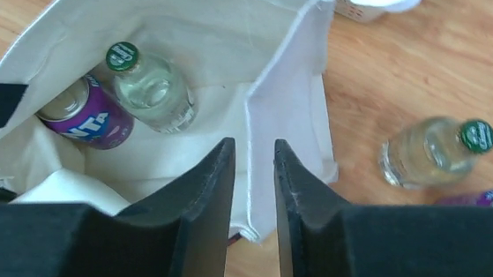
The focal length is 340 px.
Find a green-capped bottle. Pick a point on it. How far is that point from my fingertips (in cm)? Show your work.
Where the fingertips would meet: pixel (254, 147), depth ≈ 14.9 cm
Green-capped bottle: pixel (430, 151), depth ≈ 30.1 cm
Forward = object depth − fingertip depth = 30.1 − 14.9 = 15.2 cm
Right of the fingertips ≈ 14.9 cm
Down from the fingertips ≈ 2.3 cm
Straight-line distance = √(forward² + right² + down²) = √(15.2² + 14.9² + 2.3²) = 21.4 cm
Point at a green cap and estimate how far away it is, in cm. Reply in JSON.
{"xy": [123, 56], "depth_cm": 27.8}
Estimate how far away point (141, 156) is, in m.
0.421
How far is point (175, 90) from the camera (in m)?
0.338
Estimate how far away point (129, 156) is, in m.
0.421
